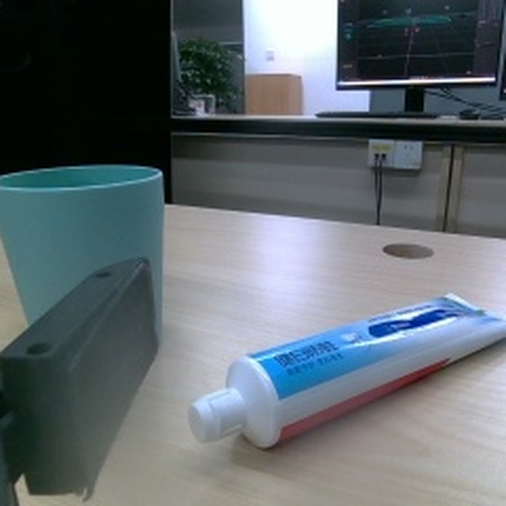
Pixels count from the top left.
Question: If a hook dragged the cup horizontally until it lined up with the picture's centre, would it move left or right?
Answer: Right

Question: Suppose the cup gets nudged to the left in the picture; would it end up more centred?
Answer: No

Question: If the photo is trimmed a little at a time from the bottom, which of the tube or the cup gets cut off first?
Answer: The tube

